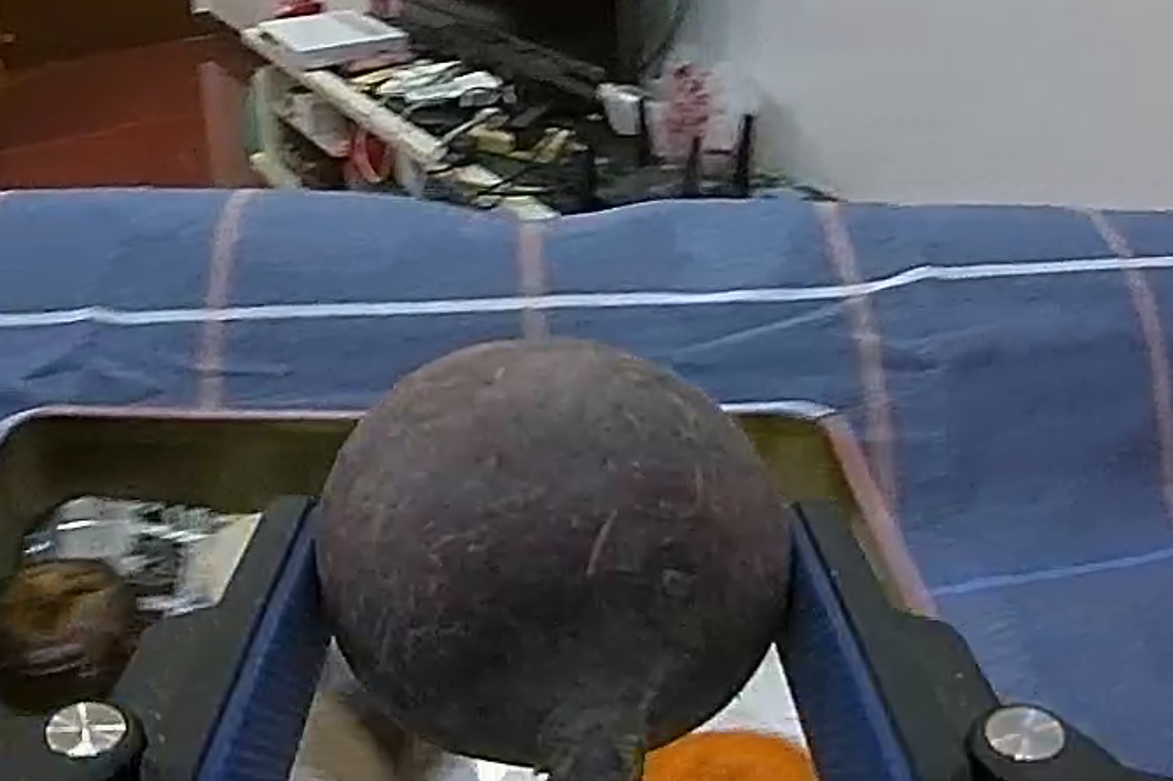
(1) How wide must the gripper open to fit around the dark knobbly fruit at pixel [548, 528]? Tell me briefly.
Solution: About 4.4 centimeters.
